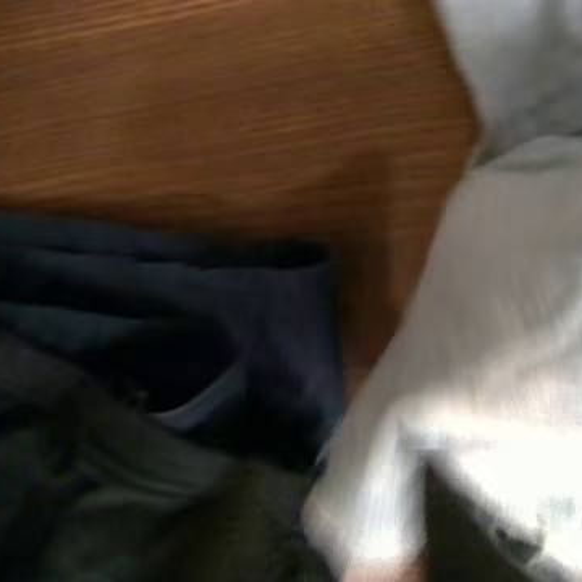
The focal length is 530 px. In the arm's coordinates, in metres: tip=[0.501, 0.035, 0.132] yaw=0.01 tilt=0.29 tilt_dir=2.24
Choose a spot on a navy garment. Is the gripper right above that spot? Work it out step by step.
Navy garment: pixel (189, 316)
Spot straight below the gripper: (400, 301)
Gap right in the image ≈ -0.087 m
Gap up in the image ≈ -0.005 m
Image right, in the arm's axes = (cos(yaw), sin(yaw)) = (cos(0.01), sin(0.01)) = (1.000, 0.010)
Image up, in the arm's axes = (-sin(yaw), cos(yaw)) = (-0.010, 1.000)
Move = gap right × image right + gap up × image up = -0.087 × (1.000, 0.010) + (-0.005) × (-0.010, 1.000) = (-0.087, -0.006) m
Goal = tip + move = (0.501, 0.035) + (-0.087, -0.006) = (0.414, 0.029) m
Length of the move = √((-0.087)² + (-0.006)²) = 0.087 m
Lined up (within 0.02 m)? 0.087 ≥ 0.02, so no
